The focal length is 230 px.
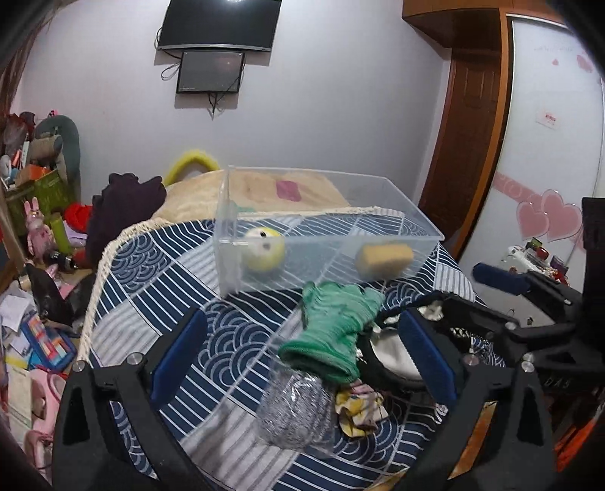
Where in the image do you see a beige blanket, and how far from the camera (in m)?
[265,189], 0.326 m

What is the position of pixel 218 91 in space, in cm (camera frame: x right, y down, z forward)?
(-51.1, -93.4, 112.7)

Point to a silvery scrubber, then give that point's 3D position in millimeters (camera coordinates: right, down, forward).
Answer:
[295, 408], at (-5, 114, 133)

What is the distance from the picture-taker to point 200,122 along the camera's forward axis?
4.083 ft

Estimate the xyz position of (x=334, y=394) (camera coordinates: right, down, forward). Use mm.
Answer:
(23, 109, 144)

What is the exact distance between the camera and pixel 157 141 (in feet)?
3.895

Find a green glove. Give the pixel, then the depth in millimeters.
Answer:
(333, 325), 156 millimeters

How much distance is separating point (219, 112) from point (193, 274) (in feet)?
4.620

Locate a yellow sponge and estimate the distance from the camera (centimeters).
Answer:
(384,259), 24.6 centimeters

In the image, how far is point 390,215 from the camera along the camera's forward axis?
353 millimetres

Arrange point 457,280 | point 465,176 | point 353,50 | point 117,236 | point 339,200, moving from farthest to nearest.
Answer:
point 465,176 → point 353,50 → point 117,236 → point 339,200 → point 457,280

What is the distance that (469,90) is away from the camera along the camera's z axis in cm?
136.7

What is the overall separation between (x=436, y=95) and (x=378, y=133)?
2.949ft

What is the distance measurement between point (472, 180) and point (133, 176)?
92.01 inches

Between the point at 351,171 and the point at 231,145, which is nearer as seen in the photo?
the point at 231,145

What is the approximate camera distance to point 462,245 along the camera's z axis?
1.219 meters

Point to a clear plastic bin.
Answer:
[417, 223]

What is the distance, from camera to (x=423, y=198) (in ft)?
7.133

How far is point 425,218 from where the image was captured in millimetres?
274

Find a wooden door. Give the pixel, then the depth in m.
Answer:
(466,151), 1.586 m

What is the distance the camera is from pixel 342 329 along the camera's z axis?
15.8 cm

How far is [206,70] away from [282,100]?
0.565m

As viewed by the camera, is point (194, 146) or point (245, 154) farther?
point (245, 154)
